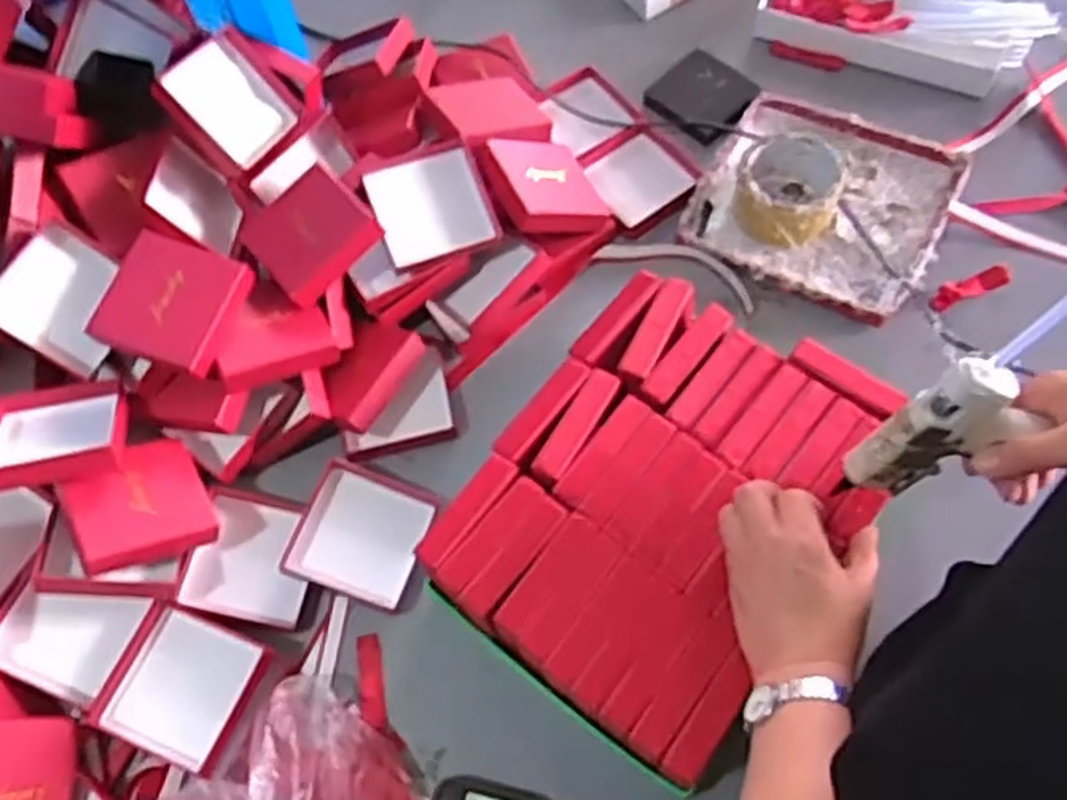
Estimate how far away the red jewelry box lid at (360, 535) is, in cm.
69.8
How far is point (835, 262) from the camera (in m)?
0.78
